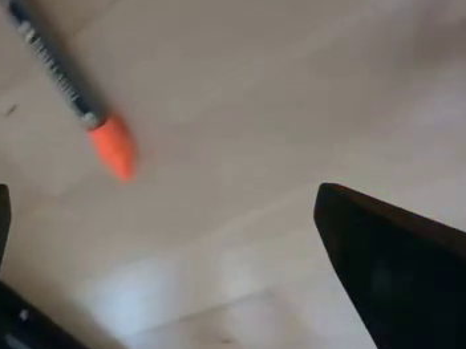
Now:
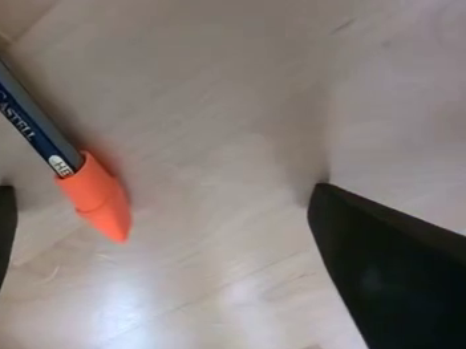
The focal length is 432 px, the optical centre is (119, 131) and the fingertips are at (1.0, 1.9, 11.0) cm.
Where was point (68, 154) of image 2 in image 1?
[98, 114]
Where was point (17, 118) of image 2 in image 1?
[68, 86]
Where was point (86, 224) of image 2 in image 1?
[102, 165]
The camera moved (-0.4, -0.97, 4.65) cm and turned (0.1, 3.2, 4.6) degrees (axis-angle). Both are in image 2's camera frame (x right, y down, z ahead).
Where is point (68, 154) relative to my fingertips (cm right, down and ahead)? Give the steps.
In image 1: (98, 114)
Lens distortion: small
Corrected for the turn = (98, 114) rotated by (-0.1, -3.2, -4.6) degrees = (72, 117)
Shift in y = 117 - 154 = -37 px
Pixels from centre = 117 - 131 = -14 px
Depth = (focal length × move down - pixels from centre × move ahead) / shift = (432 × (-0.97) - (-14) × 4.65) / (-37) = (-419.04 - (-65.1)) / (-37) = -353.94 / (-37) = 9.6 cm
Right of the camera = (x - centre x) × depth / focal length = (68 - 119) × 9.6 / 432 = -1.1 cm
Down from the camera = (y - centre y) × depth / focal length = (154 - 131) × 9.6 / 432 = 0.5 cm
From the fingertips = (right, down, depth) - fingertips = (-1.1, 0.5, 9.6) - (1.0, 1.9, 11.0) = (-2.1, -1.4, -1.4) cm
Would the fingertips close on that exact spot? no
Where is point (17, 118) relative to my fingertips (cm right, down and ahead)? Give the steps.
In image 1: (68, 86)
Lens distortion: small
Corrected for the turn = (68, 86) rotated by (-0.1, -3.2, -4.6) degrees = (40, 92)
Shift in y = 92 - 118 = -26 px
Pixels from centre = 92 - 131 = -39 px
Depth = (focal length × move down - pixels from centre × move ahead) / shift = (432 × (-0.97) - (-39) × 4.65) / (-26) = (-419.04 - (-181.35)) / (-26) = -237.69 / (-26) = 9.1 cm
Right of the camera = (x - centre x) × depth / focal length = (17 - 119) × 9.1 / 432 = -2.1 cm
Down from the camera = (y - centre y) × depth / focal length = (118 - 131) × 9.1 / 432 = -0.3 cm
From the fingertips = (right, down, depth) - fingertips = (-2.1, -0.3, 9.1) - (1.0, 1.9, 11.0) = (-3.1, -2.2, -1.9) cm
Would the fingertips close on that exact spot? no
